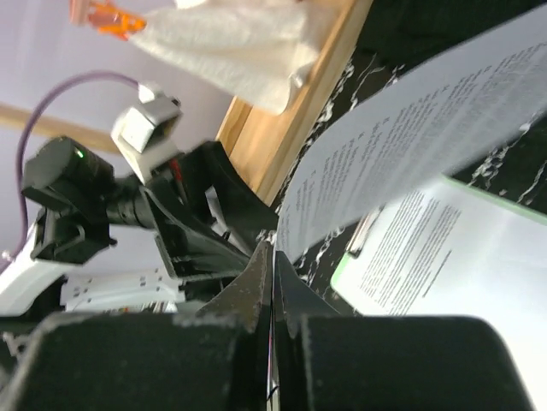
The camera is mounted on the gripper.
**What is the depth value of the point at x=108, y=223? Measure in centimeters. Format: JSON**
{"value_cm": 35.7}

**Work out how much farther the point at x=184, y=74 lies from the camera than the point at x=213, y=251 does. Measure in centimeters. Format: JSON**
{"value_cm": 43.5}

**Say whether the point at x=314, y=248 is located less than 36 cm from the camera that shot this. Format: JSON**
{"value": false}

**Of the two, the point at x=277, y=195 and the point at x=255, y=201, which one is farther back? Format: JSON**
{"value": "point at x=277, y=195"}

